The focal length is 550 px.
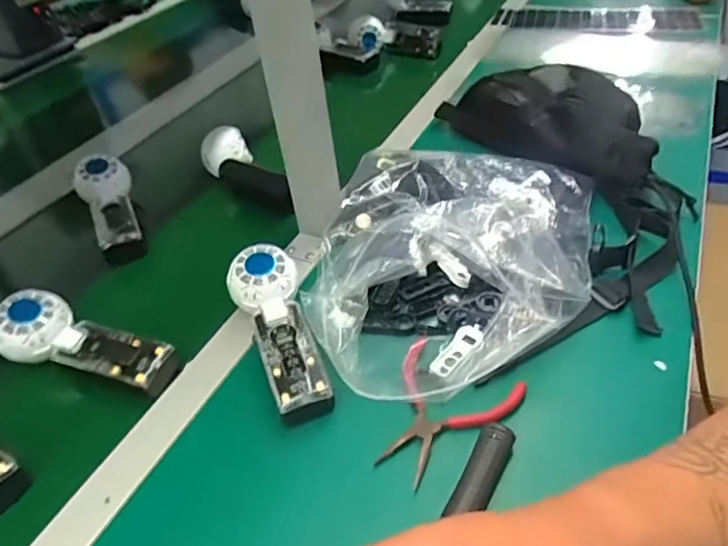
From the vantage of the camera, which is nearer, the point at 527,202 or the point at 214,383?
the point at 214,383

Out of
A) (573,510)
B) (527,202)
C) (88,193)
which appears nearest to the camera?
(573,510)

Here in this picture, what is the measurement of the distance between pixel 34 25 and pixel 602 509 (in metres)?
1.28

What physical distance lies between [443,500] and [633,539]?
176mm

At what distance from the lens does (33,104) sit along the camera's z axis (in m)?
1.14

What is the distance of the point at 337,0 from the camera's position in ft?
4.71

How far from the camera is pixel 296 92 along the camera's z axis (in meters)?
0.52

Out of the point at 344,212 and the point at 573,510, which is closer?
the point at 573,510

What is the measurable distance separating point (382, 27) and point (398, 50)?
49mm

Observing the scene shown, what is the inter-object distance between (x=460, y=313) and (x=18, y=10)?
3.572ft

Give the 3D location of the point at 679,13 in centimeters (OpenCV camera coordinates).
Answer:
(57.4, -47.2, 100.4)

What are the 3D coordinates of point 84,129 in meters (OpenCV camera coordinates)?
(-0.618, -0.317, 1.221)

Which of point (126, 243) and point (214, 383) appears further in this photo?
point (126, 243)

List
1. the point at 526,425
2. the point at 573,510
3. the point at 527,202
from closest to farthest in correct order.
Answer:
the point at 573,510, the point at 526,425, the point at 527,202

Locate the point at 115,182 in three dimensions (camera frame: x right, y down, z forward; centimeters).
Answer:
(-30.4, -11.0, 67.3)

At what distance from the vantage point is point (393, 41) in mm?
971

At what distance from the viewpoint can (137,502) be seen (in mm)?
402

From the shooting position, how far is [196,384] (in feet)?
1.49

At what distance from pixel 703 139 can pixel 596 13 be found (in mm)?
407

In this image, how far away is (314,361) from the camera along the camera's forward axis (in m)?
0.44

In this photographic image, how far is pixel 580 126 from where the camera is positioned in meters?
0.56

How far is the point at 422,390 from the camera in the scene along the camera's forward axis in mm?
426

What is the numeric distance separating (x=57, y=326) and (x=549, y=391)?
427 mm
